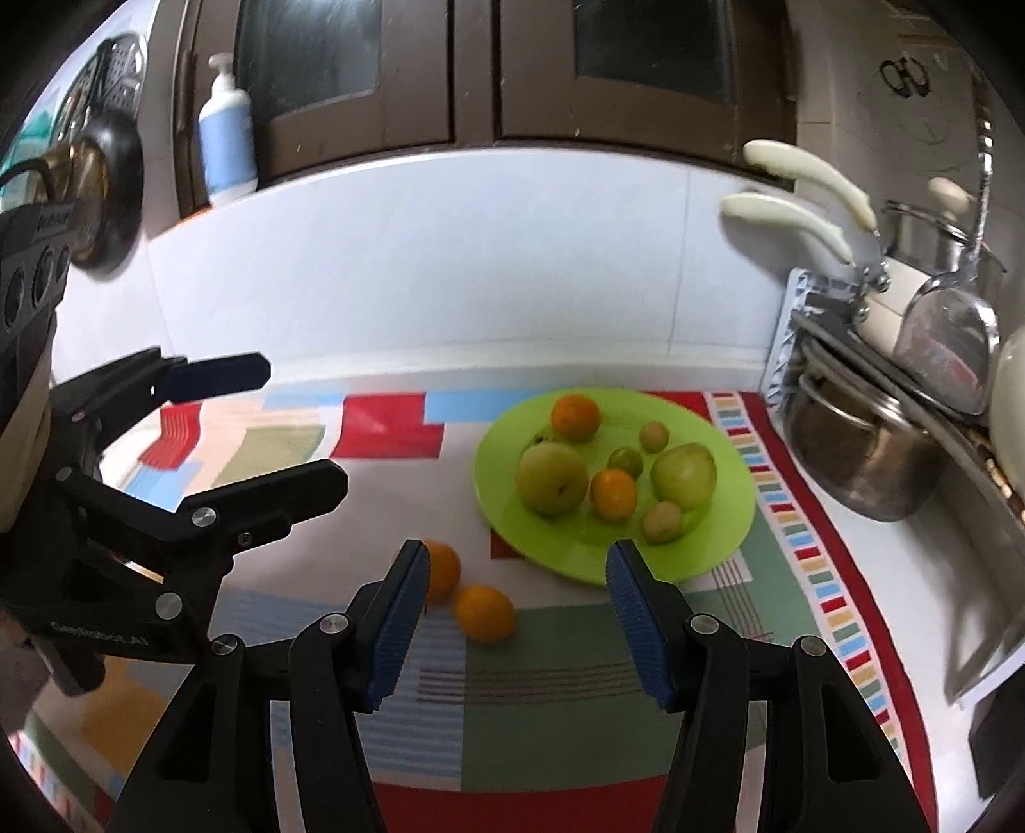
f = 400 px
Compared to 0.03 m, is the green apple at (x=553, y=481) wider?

yes

